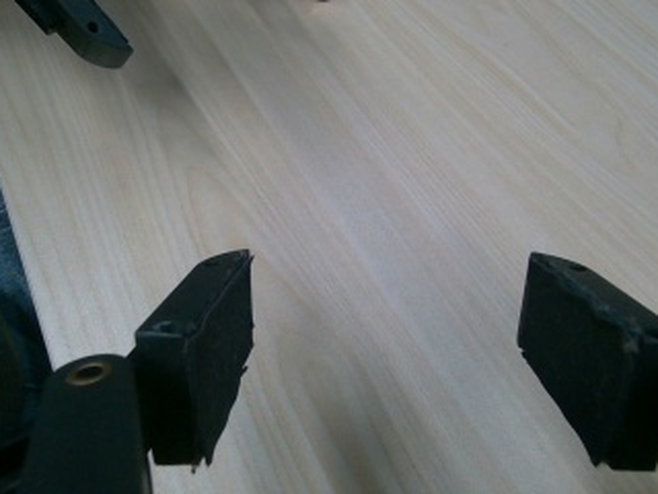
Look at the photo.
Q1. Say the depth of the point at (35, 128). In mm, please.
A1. Approximately 194 mm.

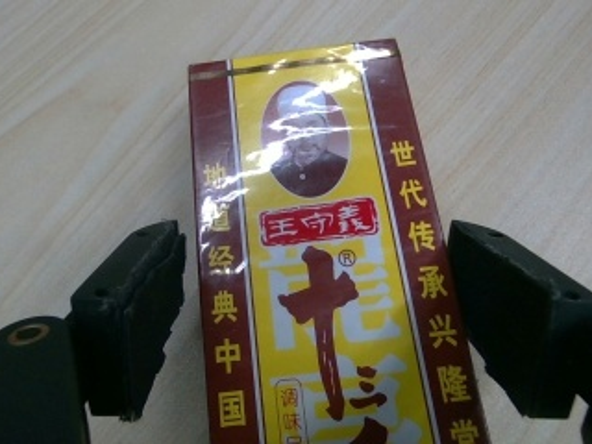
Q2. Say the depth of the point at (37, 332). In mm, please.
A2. Approximately 60 mm.

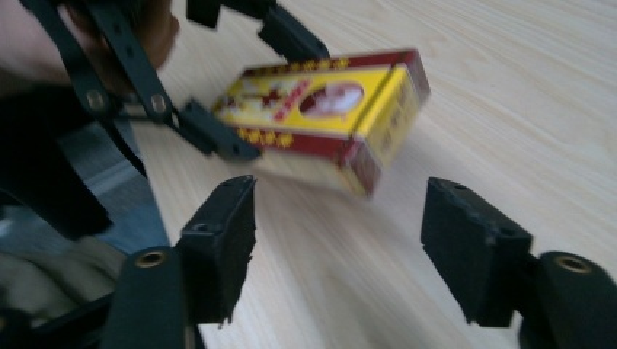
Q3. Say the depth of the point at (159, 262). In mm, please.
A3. Approximately 66 mm.

